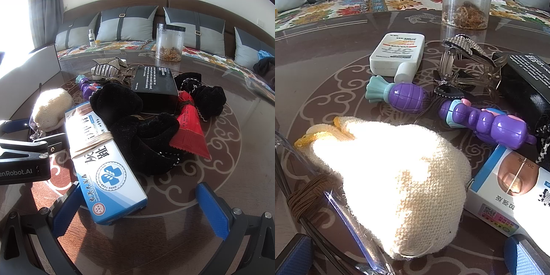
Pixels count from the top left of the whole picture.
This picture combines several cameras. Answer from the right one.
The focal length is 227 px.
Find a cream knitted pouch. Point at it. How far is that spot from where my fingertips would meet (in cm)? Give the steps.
Where the fingertips would meet: pixel (406, 230), depth ~ 13.1 cm
Cream knitted pouch: pixel (402, 185), depth ~ 8.8 cm
Ahead = object depth - fingertip depth = 8.8 - 13.1 = -4.3 cm
Right of the fingertips ~ -0.2 cm
Down from the fingertips ~ -2.9 cm
Distance = sqrt(ahead**2 + right**2 + down**2) = sqrt((-4.3)**2 + (-0.2)**2 + (-2.9)**2) = 5.2 cm
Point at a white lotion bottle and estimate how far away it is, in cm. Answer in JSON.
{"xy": [397, 53], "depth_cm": 20.6}
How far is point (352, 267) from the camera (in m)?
0.11
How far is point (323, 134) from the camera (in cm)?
11.5
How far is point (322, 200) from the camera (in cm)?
12.9
